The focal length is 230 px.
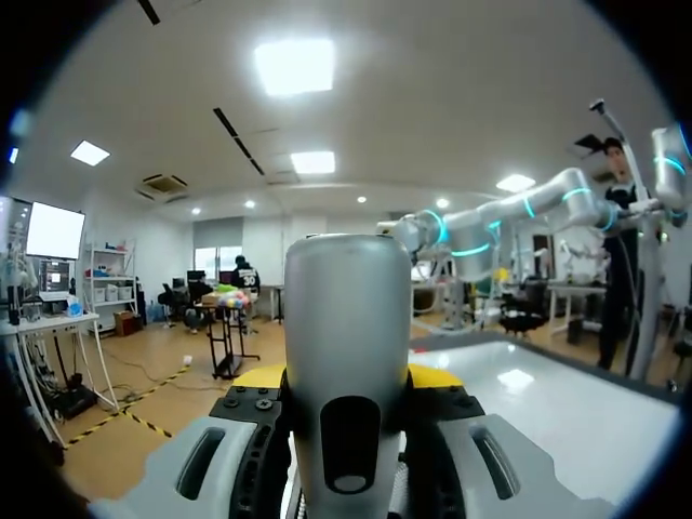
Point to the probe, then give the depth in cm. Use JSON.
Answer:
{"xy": [347, 313], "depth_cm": 7.2}

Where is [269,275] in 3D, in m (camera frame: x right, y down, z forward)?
(-1.772, 0.167, 4.756)

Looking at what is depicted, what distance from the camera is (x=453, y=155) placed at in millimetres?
2760

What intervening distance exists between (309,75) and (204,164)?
2.170 metres

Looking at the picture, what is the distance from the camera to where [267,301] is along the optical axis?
4670mm

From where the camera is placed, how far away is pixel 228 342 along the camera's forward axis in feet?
8.309

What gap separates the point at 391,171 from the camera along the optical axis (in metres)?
3.407

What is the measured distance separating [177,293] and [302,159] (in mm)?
3651

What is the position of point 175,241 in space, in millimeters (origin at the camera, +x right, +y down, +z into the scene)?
(-4135, -609, 4208)

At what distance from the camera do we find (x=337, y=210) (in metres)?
4.984

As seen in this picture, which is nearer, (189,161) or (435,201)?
(189,161)

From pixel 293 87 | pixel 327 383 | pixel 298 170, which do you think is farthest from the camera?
pixel 298 170

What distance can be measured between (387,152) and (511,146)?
1.804m

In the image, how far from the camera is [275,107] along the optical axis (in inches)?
69.65

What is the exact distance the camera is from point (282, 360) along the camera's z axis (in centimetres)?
244.7

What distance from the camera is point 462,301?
7.161 ft

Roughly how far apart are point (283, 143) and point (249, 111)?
2.475 ft

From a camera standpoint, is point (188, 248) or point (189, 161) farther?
point (188, 248)
